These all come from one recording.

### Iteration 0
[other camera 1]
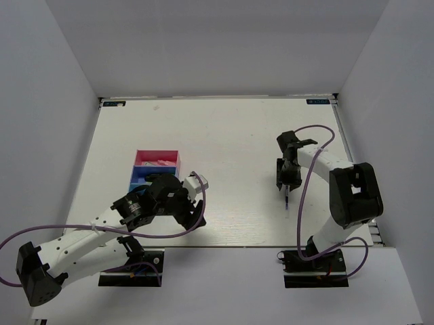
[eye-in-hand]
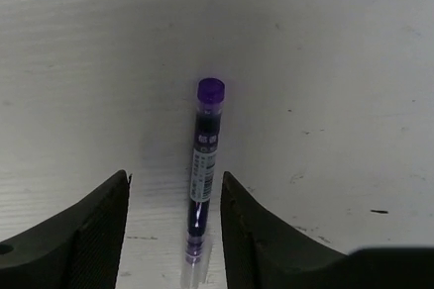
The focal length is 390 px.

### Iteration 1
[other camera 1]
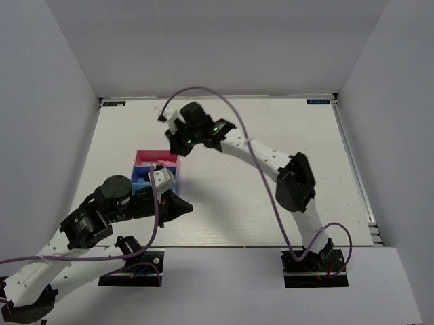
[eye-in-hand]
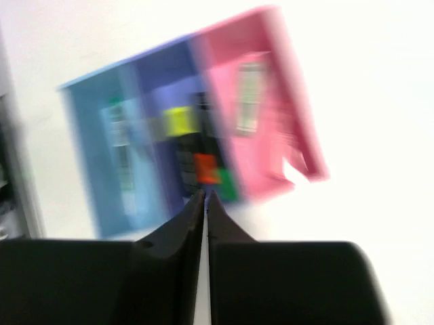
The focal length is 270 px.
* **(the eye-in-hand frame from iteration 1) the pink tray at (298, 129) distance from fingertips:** 18.0 centimetres
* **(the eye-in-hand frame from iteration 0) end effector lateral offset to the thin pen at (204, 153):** Right 1.2 centimetres
